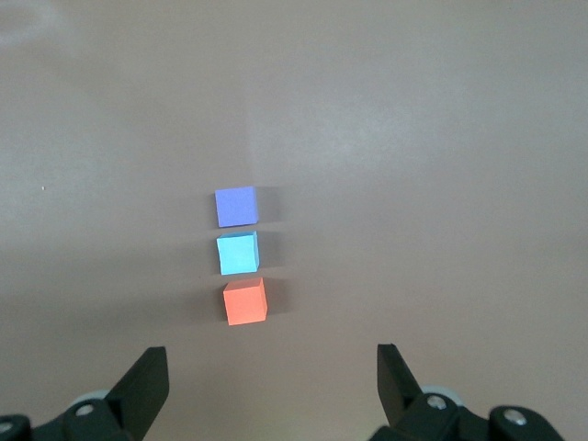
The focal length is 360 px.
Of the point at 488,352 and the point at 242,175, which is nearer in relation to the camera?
the point at 242,175

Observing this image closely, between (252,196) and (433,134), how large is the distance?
1.096 ft

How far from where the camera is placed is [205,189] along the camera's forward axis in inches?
24.79

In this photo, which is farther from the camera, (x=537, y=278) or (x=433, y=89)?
(x=537, y=278)

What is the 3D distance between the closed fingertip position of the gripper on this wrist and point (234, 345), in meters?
0.542

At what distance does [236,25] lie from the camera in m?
0.596

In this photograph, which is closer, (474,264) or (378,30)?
(378,30)

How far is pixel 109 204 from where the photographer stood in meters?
0.631

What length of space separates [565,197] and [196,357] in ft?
2.432

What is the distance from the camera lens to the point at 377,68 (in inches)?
23.90

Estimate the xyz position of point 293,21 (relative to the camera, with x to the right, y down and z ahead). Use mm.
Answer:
(-5, -338, 596)

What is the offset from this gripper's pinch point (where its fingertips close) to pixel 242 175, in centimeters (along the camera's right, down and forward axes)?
(-8.5, -14.2, 46.3)

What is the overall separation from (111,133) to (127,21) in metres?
0.189

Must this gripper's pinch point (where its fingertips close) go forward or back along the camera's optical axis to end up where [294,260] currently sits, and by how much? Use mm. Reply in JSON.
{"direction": "forward", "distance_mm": 484}

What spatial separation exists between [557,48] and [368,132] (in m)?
0.352

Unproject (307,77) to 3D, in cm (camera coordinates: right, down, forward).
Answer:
(1.9, -24.7, 60.8)

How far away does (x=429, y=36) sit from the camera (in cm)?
60.1

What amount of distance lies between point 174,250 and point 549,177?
2.262 ft

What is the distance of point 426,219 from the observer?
2.101 feet

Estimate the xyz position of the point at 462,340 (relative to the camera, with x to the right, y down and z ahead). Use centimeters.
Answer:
(31.5, 22.5, 66.9)

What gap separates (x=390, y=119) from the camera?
618 mm

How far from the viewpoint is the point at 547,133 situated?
24.53 inches

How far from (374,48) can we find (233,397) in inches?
27.03

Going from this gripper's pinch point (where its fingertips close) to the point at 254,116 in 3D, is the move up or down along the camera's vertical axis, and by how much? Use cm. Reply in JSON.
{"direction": "up", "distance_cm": 24.3}

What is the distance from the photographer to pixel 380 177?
0.630 metres
